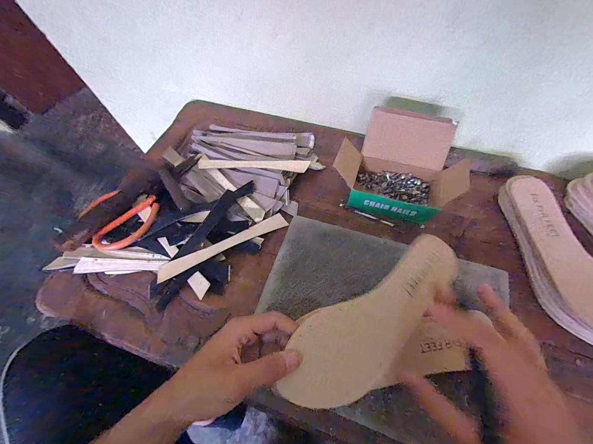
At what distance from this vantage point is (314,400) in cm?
22.1

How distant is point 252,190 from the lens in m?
0.39

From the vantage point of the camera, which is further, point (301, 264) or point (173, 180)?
point (173, 180)

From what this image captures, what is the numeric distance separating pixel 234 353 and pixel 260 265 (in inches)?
5.65

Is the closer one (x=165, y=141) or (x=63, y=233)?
(x=63, y=233)

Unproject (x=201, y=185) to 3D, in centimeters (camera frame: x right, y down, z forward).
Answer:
(-15.4, -6.0, 40.7)

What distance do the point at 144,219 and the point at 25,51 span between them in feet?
0.70

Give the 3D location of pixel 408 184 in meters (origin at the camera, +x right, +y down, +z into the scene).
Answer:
(0.172, -0.057, 0.385)

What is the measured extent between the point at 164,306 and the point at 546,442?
39.7 cm

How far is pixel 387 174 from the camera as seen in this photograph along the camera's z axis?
39.9 cm

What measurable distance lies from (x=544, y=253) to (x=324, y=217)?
0.929ft

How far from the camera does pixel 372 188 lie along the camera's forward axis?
15.71 inches

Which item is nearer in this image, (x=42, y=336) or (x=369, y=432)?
(x=42, y=336)

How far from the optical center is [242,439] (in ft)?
1.94

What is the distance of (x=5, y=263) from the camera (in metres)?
0.29

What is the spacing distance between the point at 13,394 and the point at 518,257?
2.173 ft

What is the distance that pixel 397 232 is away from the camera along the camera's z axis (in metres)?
0.37

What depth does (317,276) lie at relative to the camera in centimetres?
33.2

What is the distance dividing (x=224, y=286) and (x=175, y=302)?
6.7cm

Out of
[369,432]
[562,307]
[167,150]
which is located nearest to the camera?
[562,307]

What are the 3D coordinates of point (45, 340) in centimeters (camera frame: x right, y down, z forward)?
(-33.1, 15.7, 33.1)

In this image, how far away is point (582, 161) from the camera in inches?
15.26

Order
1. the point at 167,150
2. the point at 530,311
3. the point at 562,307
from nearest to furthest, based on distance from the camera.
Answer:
the point at 562,307 < the point at 530,311 < the point at 167,150
